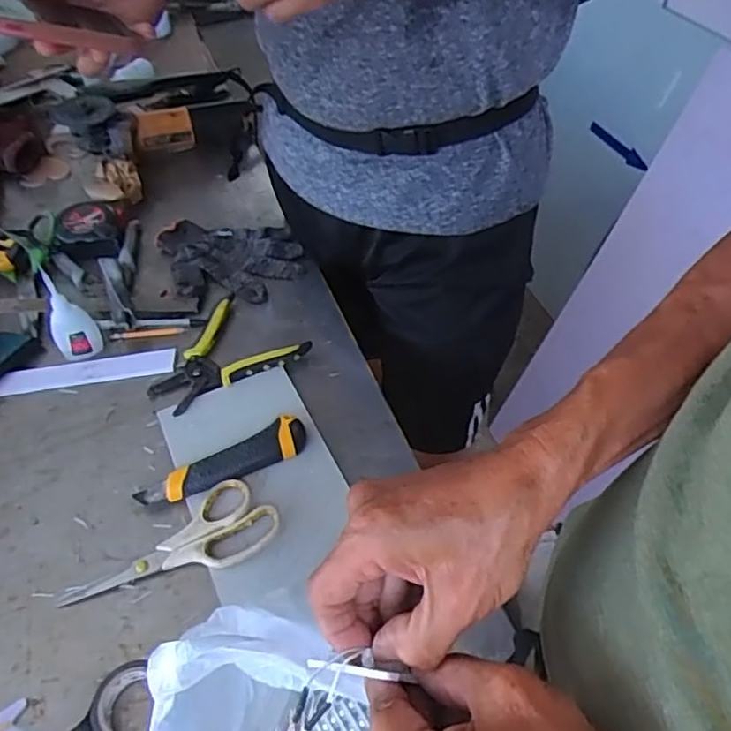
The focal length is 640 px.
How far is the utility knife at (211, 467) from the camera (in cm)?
59.9
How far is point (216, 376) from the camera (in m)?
0.689
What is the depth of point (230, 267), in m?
0.792
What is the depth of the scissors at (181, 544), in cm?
55.5
